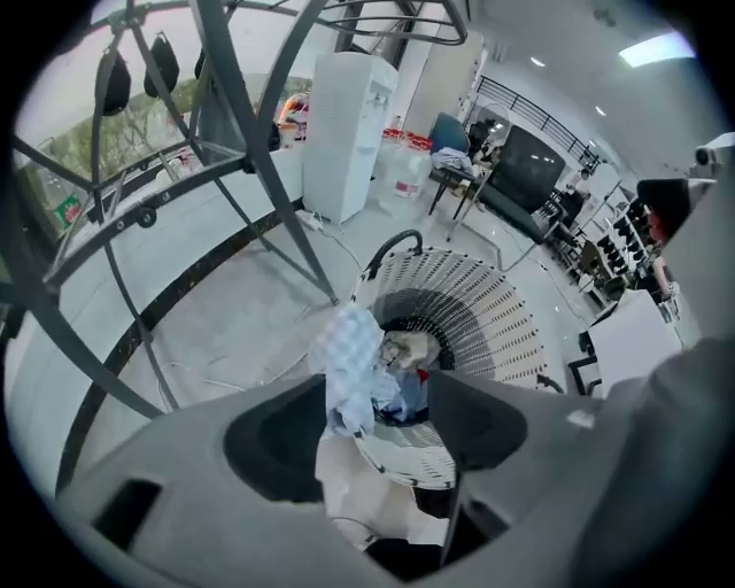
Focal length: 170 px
<question>Ranking the laundry basket @ [482, 310] and the bunched blue-and-white checked cloth @ [349, 363] by distance from the camera, which comes out farther?</question>
<answer>The laundry basket</answer>
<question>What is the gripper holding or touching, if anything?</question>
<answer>A light blue and white checked cloth</answer>
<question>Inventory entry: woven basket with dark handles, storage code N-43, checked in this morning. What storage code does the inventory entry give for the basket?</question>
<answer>The inventory entry gives the storage code N-43.</answer>
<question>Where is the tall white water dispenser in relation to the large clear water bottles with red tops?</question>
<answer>The dispenser is next to the bottles, on their left in the view.</answer>
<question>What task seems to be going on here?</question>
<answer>The gripper seems to be moving laundry into or out of a basket.</answer>
